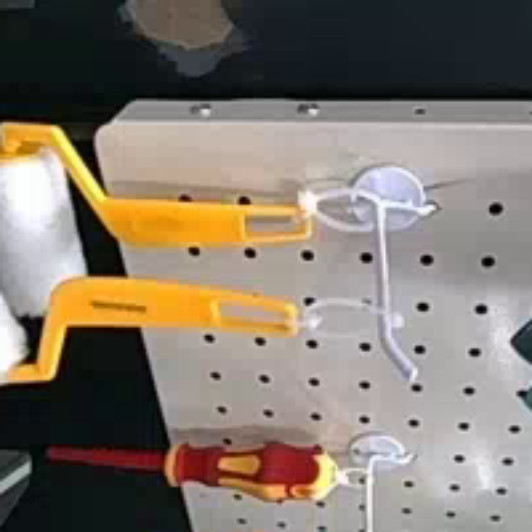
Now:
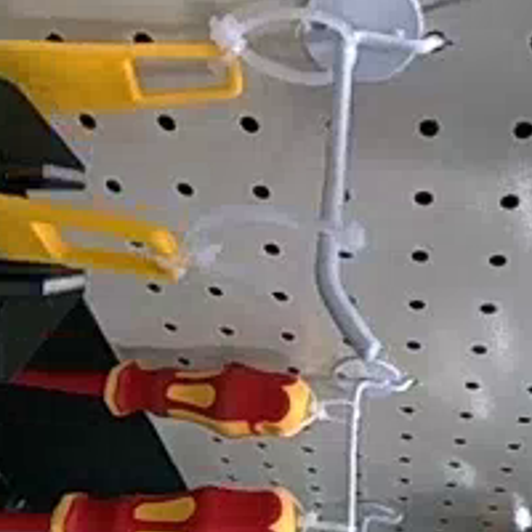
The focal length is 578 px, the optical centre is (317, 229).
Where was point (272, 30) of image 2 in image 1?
[332, 199]
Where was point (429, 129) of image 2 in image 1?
[427, 260]
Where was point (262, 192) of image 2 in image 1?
[310, 302]
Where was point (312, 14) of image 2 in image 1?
[357, 191]
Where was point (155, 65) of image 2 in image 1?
[258, 218]
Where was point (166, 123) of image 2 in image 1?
[249, 253]
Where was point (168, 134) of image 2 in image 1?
[250, 260]
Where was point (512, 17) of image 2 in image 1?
[477, 194]
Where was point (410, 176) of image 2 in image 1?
[414, 292]
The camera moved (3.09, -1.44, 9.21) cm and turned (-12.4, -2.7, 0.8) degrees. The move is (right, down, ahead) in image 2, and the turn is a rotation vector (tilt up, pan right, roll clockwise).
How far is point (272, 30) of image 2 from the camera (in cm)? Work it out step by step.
In image 1: (332, 199)
Lens distortion: small
With the camera's turn undone = (332, 199) rotated by (12.4, 2.7, -0.8) degrees = (359, 69)
Parallax in x = 359 - 272 = 87 px
Pixels from centre = 359 - 317 = 42 px
Depth = (focal length * move right - pixels from centre * move ahead) / parallax = (578 * 3.09 - 42 * 9.21) / 87 = (1786.02 - 386.82) / 87 = 1399.2 / 87 = 16.1 cm
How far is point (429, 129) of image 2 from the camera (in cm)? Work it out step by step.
In image 1: (427, 260)
Lens distortion: small
With the camera's turn undone = (427, 260) rotated by (12.4, 2.7, -0.8) degrees = (457, 132)
Parallax in x = 457 - 429 = 28 px
Pixels from centre = 457 - 317 = 140 px
Depth = (focal length * move right - pixels from centre * move ahead) / parallax = (578 * 3.09 - 140 * 9.21) / 28 = (1786.02 - 1289.4) / 28 = 496.62 / 28 = 17.7 cm
